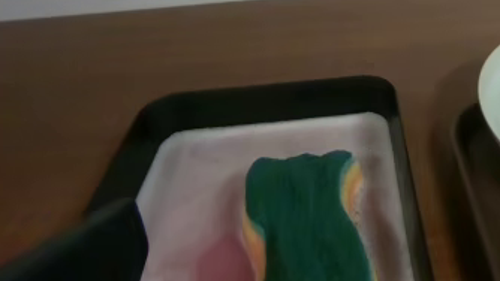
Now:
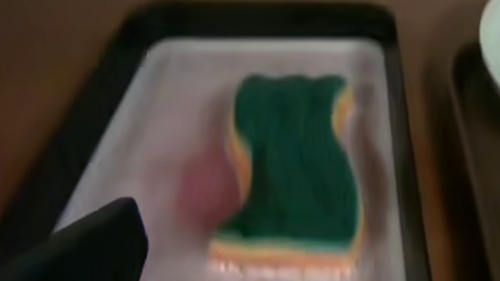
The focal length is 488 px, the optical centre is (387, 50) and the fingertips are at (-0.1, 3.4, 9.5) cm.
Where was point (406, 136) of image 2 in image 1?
[414, 205]
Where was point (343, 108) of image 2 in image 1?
[352, 183]
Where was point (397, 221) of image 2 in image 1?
out of view
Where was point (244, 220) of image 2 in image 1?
out of view
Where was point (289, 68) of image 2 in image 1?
[297, 147]
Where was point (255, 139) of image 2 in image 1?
[266, 224]
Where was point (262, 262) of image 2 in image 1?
out of view
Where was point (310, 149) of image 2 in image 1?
[321, 228]
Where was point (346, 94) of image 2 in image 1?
[354, 169]
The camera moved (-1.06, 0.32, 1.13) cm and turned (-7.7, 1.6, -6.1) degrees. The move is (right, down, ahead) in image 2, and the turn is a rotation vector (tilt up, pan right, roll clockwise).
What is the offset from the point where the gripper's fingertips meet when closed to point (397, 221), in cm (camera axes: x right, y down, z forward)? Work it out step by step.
In image 1: out of view, so can't triangulate
Depth ≈ 25.7 cm
Right of the camera = (x - centre x) * depth / focal length = (397 - 387) * 25.7 / 488 = 0.5 cm
Down from the camera = (y - centre y) * depth / focal length = (221 - 50) * 25.7 / 488 = 9.0 cm
From the fingertips = (right, down, depth) - fingertips = (0.5, 9.0, 25.7) - (-0.1, 3.4, 9.5) = (0.6, 5.6, 16.2) cm
Between the fingers? no
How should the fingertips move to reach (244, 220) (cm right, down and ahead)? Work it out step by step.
In image 1: out of view, so can't triangulate
Depth ≈ 22.5 cm
Right of the camera = (x - centre x) * depth / focal length = (244 - 387) * 22.5 / 488 = -6.6 cm
Down from the camera = (y - centre y) * depth / focal length = (220 - 50) * 22.5 / 488 = 7.8 cm
From the fingertips = (right, down, depth) - fingertips = (-6.6, 7.8, 22.5) - (-0.1, 3.4, 9.5) = (-6.5, 4.4, 13.0) cm
Between the fingers? no
